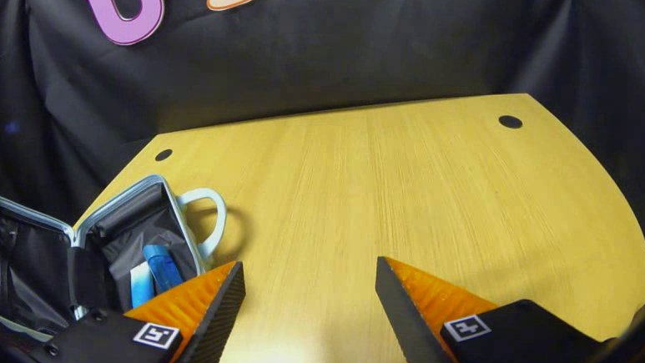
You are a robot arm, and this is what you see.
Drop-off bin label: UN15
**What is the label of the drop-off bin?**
The drop-off bin's label is UN15.

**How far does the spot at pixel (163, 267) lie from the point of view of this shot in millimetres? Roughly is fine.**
317 millimetres

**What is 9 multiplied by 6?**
9 multiplied by 6 is 54.

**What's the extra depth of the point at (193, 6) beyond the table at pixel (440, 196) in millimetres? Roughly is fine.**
65 millimetres

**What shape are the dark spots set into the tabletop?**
Round

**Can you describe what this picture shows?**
Two orange and black gripper fingers reach over a light wooden table, with an open dark-lined case holding blue items and a white handle beside it on the left, and black fabric behind.

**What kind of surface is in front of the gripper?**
A light wooden tabletop

